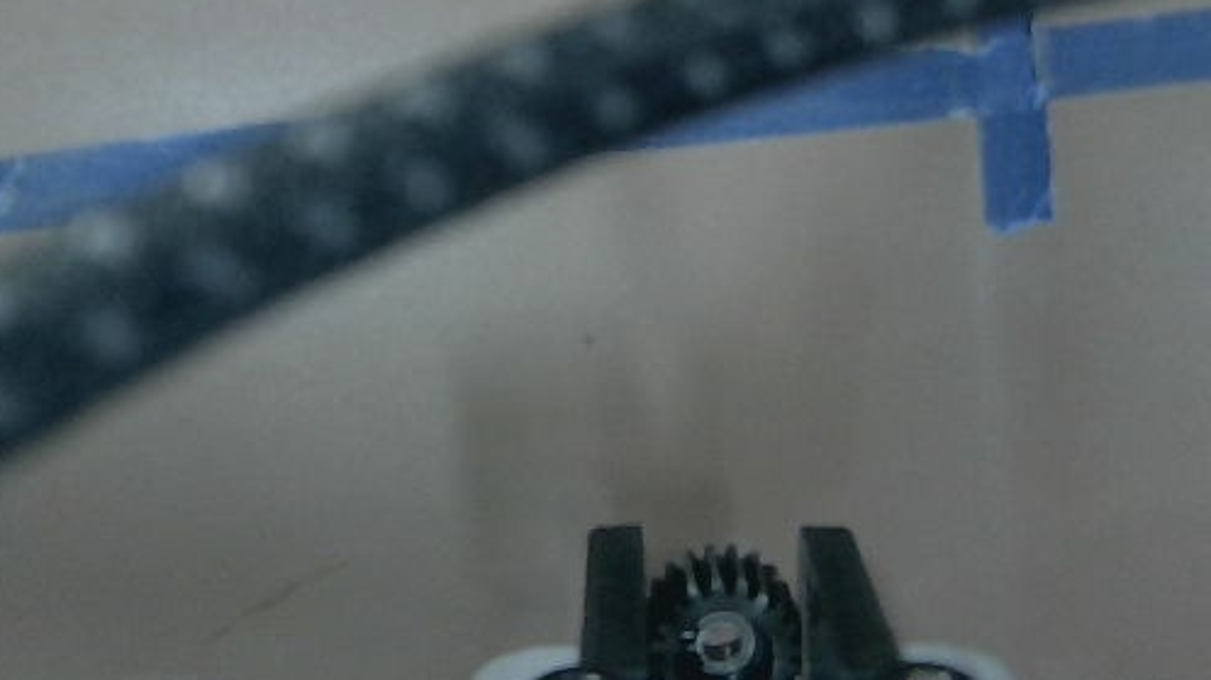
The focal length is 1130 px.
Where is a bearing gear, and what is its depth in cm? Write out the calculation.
Position in the image: (720, 608)
Edge pixels: (653, 641), (797, 632)
Size in the image = sqrt((797 - 653)^2 + (641 - 632)^2) = 144 px
Physical size ≈ 1.7 cm
Depth = focal length * physical size / size in the image = 1130 * 1.7 / 144 = 13.3 cm
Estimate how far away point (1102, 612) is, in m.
0.17
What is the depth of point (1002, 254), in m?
0.16
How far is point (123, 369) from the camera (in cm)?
15.3
